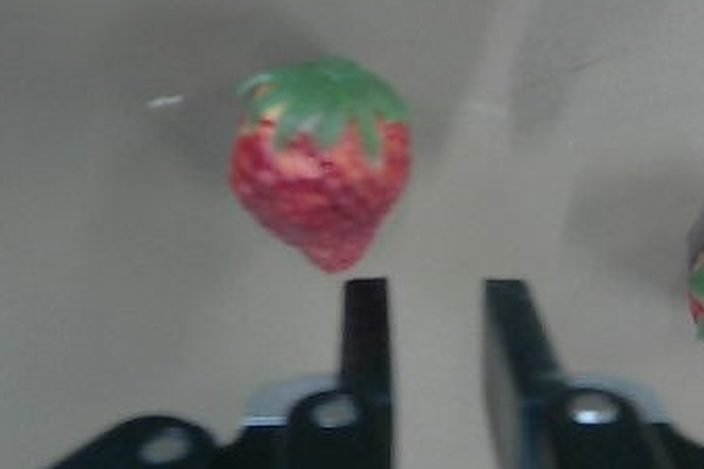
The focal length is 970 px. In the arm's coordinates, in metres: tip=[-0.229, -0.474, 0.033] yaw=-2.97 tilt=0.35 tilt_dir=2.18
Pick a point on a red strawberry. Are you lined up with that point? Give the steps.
Red strawberry: pixel (322, 158)
Where the gripper would land: (439, 341)
Error right in the picture ≈ -0.016 m
Error up in the picture ≈ 0.024 m
Picture right, in the arm's axes = (cos(yaw), sin(yaw)) = (cos(-2.97), sin(-2.97)) = (-0.985, -0.171)
Picture up, in the arm's axes = (-sin(yaw), cos(yaw)) = (0.171, -0.985)
Move = error right × picture right + error up × picture up = -0.016 × (-0.985, -0.171) + 0.024 × (0.171, -0.985) = (0.020, -0.021) m
Target = tip + move = (-0.229, -0.474) + (0.020, -0.021) = (-0.209, -0.495) m
Distance to move = √(0.020² + (-0.021)²) = 0.029 m
Lined up (within 0.02 m)? 0.029 ≥ 0.02, so no
